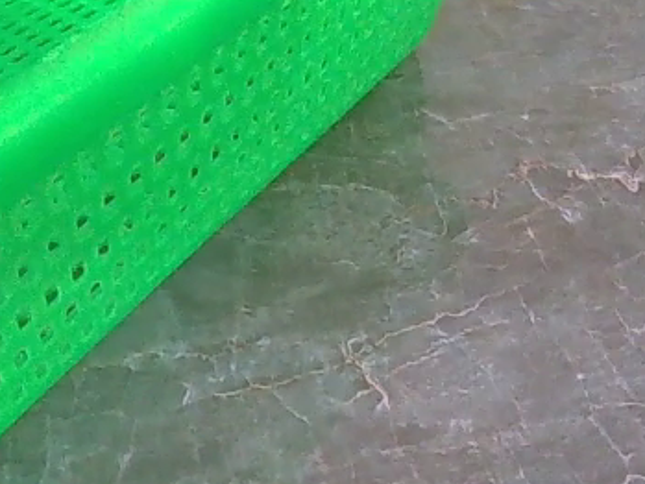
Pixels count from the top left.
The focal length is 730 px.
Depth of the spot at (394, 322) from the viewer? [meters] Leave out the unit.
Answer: 0.194
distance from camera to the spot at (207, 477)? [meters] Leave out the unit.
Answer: 0.162
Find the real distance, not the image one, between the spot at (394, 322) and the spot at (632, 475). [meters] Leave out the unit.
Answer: 0.066
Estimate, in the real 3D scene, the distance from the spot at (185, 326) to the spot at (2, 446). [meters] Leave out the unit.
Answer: 0.055
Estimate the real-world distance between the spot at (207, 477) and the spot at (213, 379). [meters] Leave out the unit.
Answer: 0.027
